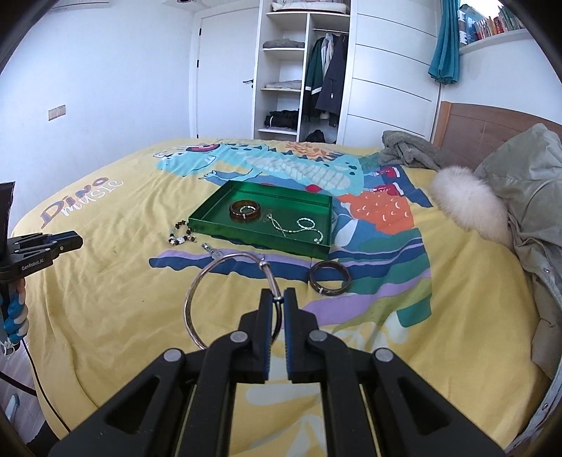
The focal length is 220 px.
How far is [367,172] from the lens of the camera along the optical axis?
0.810 meters

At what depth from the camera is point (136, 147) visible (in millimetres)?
1724

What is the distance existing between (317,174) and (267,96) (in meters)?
1.402

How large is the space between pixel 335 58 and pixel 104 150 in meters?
2.102

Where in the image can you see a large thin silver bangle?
(225, 292)

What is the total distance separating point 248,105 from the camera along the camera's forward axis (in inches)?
80.64

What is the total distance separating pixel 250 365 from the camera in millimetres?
67

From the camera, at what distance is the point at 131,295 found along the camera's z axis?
0.303m

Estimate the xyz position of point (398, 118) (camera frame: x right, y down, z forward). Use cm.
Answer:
(89.5, -87.9, 124.0)

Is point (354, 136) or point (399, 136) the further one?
point (354, 136)

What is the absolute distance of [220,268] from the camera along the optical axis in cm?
37.4

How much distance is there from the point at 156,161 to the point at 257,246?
0.783 m

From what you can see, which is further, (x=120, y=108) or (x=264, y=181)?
(x=120, y=108)

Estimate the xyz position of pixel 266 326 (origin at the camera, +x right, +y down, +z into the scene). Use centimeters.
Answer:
(-0.5, 3.9, 8.8)

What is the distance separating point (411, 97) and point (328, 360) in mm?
1771

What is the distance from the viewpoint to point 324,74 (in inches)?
52.18

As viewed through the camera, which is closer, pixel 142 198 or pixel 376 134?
pixel 142 198

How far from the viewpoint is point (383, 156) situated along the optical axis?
2.584 ft
